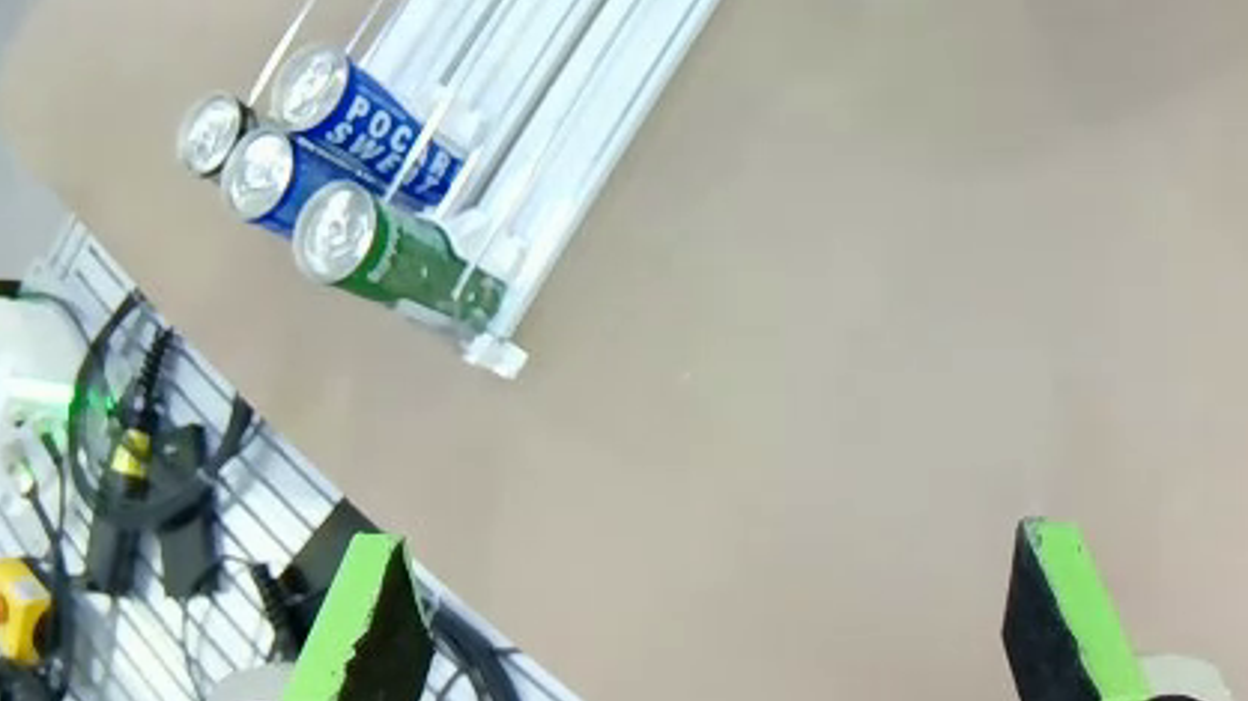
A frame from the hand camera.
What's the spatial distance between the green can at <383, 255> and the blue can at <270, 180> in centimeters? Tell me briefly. 8.5 cm
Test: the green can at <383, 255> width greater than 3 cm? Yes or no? yes
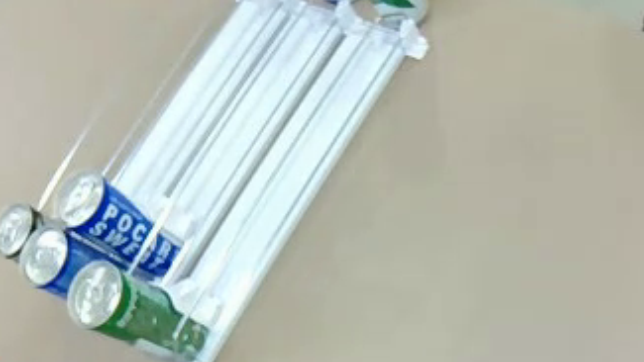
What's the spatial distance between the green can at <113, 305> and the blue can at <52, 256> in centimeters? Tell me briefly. 8.2 cm
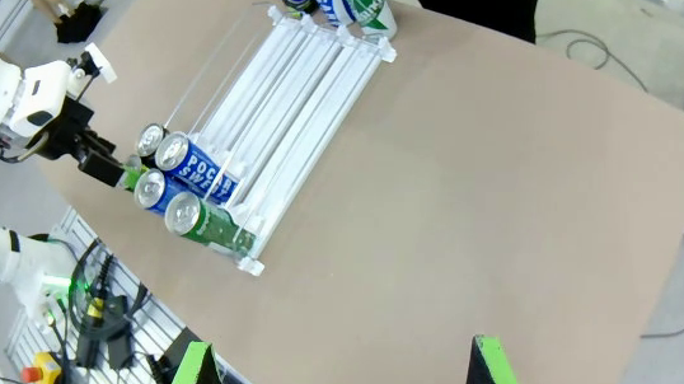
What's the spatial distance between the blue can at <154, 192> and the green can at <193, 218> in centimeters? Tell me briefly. 7.7 cm
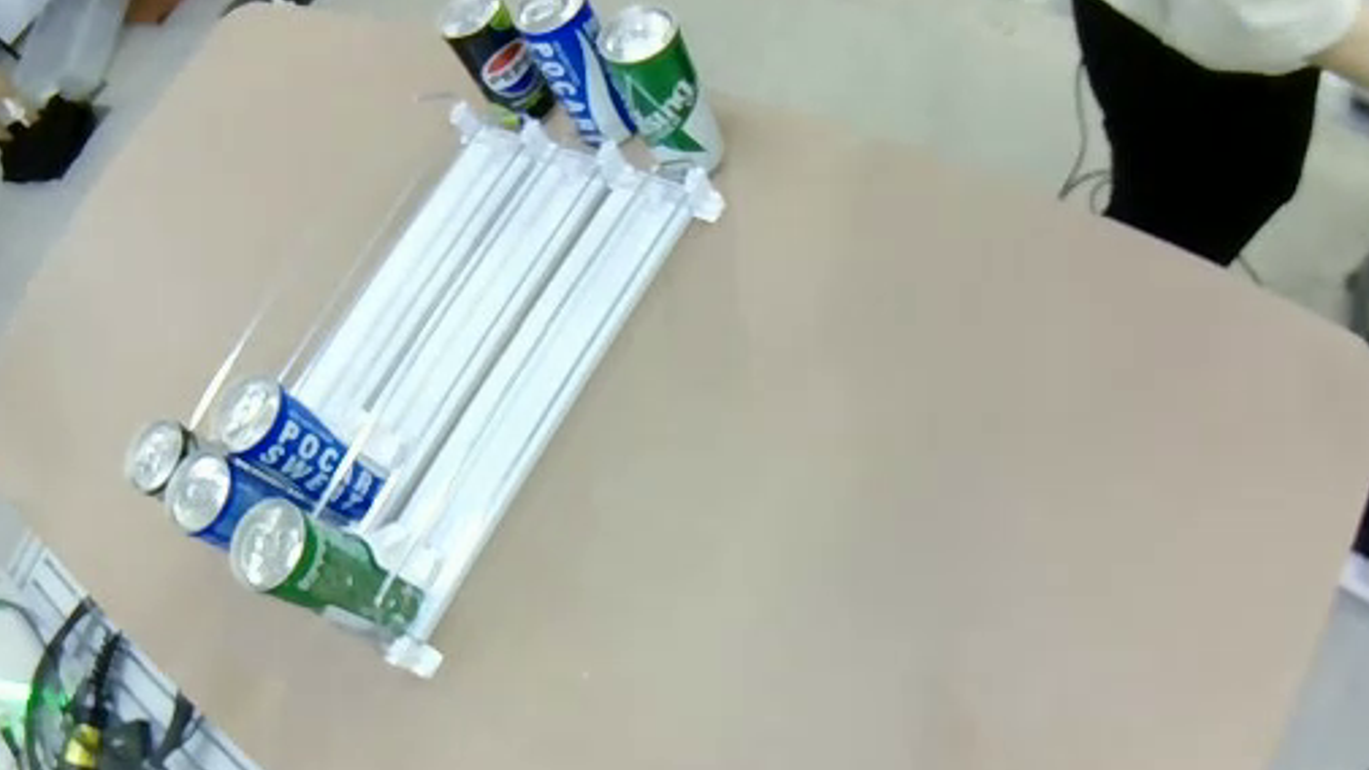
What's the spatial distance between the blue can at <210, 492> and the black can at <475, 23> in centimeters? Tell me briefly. 38.1 cm
